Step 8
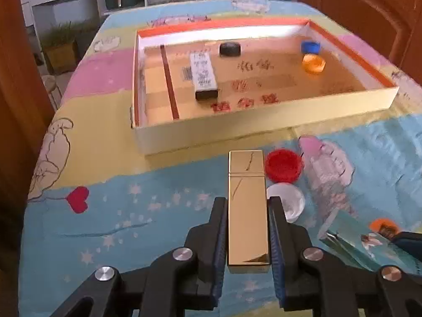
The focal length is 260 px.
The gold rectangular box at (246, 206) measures 1.7 cm across.
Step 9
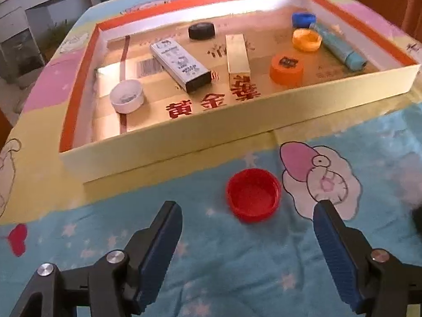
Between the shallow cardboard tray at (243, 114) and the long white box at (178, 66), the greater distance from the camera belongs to the long white box.
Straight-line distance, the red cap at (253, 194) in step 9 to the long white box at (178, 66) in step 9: 13.3 cm.
